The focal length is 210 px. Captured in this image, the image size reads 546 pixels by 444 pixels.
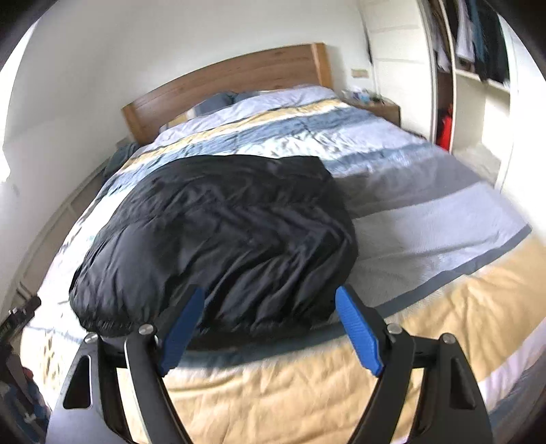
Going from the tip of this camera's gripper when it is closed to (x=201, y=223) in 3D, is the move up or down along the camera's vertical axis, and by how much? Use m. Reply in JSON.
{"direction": "up", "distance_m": 0.046}

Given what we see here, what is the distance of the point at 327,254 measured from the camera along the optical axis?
22.6 centimetres

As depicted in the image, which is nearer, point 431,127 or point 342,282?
point 342,282

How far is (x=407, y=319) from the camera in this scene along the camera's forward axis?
0.222 m

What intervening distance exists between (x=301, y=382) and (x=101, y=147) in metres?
2.435

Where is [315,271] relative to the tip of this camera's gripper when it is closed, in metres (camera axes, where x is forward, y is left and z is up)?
(0.089, -0.048, -0.007)

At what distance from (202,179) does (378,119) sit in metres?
0.883

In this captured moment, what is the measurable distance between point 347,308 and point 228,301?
0.153 meters

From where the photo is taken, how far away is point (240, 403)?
0.197 metres

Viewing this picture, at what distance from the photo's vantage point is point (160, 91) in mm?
1341

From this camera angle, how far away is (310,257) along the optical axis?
22.5 cm

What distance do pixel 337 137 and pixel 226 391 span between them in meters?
0.817

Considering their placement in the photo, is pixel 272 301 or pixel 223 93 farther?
pixel 223 93

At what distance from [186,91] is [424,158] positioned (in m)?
1.772

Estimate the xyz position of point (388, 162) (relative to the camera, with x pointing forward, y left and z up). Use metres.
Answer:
(0.491, -0.328, 0.187)

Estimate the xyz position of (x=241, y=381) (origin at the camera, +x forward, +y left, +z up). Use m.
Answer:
(0.220, 0.038, -0.197)

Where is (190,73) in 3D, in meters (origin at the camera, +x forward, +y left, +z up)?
(1.299, 0.664, 1.309)

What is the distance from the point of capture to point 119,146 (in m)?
1.599

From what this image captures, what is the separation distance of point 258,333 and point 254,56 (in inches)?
73.57

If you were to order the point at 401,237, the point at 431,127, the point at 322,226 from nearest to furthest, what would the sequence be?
the point at 322,226, the point at 401,237, the point at 431,127

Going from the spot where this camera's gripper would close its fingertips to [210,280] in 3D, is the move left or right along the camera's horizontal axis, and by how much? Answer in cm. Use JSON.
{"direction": "left", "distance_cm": 6.9}

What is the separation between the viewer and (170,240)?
25.5 cm

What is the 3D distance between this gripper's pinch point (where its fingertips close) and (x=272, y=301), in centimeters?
9.1

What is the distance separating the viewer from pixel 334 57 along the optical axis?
1335 mm

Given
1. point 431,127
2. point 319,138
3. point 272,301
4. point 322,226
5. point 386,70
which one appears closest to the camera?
point 272,301

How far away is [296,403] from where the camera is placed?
18.7cm

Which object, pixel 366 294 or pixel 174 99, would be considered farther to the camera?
pixel 174 99
